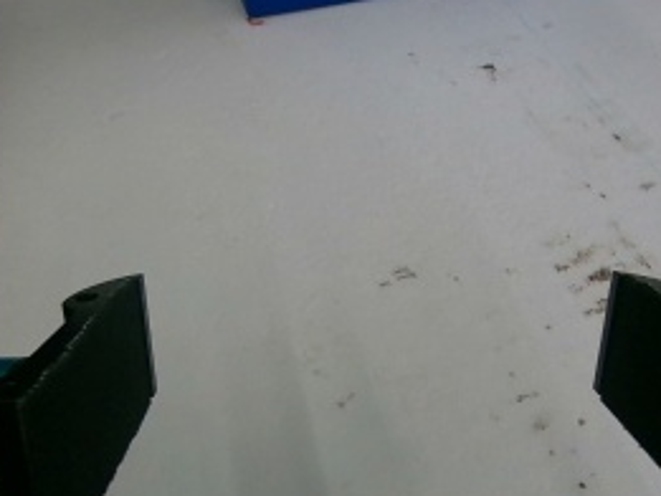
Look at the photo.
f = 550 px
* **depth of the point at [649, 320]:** 9.0 cm
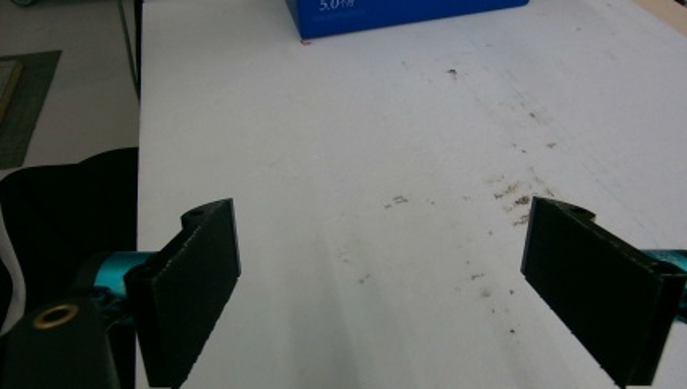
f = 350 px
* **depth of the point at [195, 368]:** 17.3 cm
